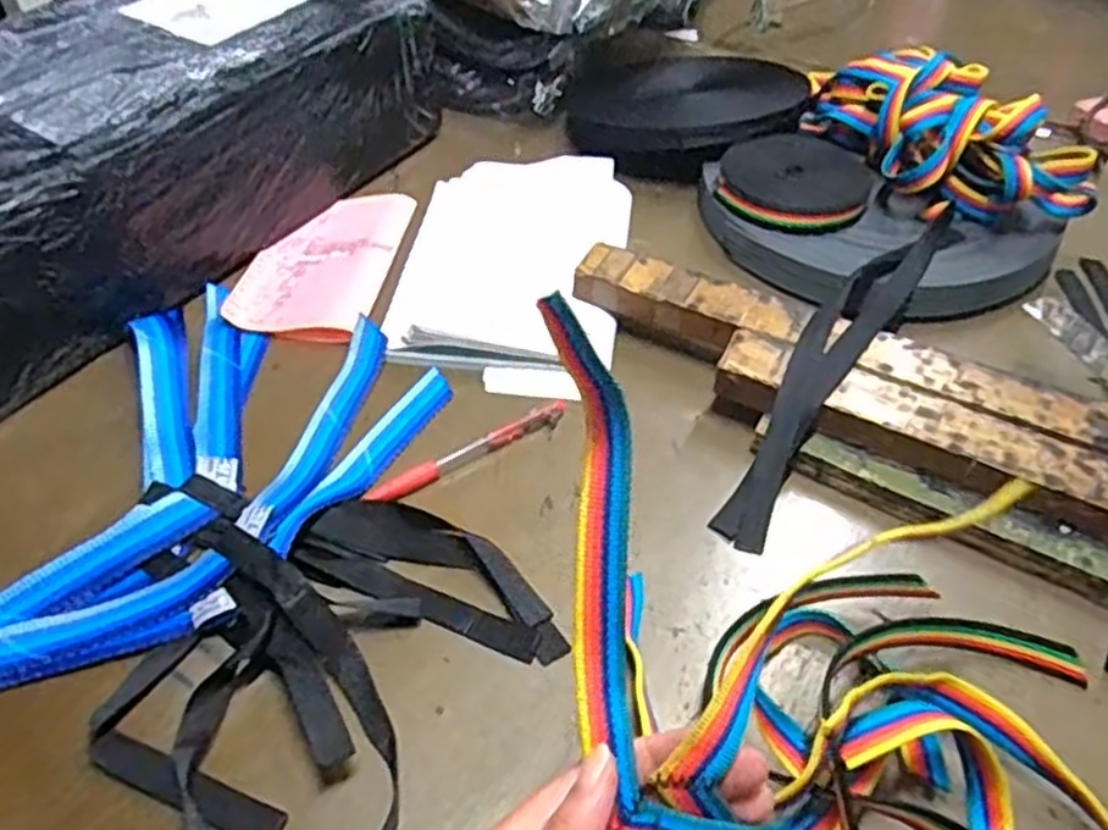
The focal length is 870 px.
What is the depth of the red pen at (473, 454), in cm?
50.4
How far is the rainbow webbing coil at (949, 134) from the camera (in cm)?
63.7
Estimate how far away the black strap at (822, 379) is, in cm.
53.7
